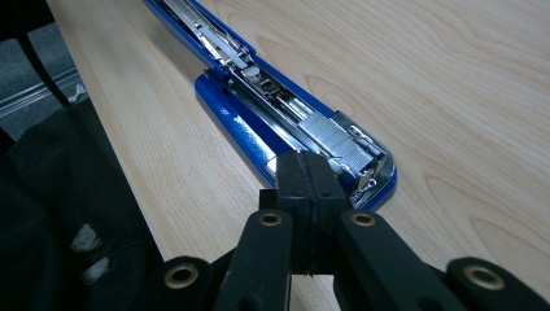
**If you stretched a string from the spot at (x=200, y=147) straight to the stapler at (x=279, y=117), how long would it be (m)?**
0.057 metres

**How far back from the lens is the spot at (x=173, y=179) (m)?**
0.160 metres

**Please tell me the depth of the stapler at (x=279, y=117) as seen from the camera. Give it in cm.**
14.1 centimetres

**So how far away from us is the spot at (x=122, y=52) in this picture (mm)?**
224 millimetres

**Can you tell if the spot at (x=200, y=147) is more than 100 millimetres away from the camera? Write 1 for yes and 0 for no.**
1

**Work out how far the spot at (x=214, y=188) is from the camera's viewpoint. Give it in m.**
0.155 metres

